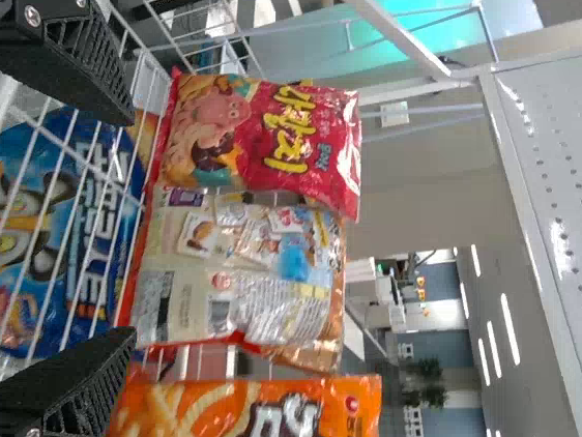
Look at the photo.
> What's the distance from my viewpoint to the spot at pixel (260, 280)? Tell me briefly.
Approximately 34.4 cm.
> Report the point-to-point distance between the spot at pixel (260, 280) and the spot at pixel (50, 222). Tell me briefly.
Around 21.7 cm, point to point.
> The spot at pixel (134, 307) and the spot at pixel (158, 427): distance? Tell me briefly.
Somewhere around 9.5 cm.
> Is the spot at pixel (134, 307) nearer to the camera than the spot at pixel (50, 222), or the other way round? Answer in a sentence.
The nearer one is the spot at pixel (134, 307).
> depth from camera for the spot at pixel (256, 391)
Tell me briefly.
Estimated at 32.2 cm.
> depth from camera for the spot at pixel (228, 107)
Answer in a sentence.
I'd say 42.4 cm.
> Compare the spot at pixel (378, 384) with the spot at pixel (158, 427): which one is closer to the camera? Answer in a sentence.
The spot at pixel (158, 427) is the nearer one.
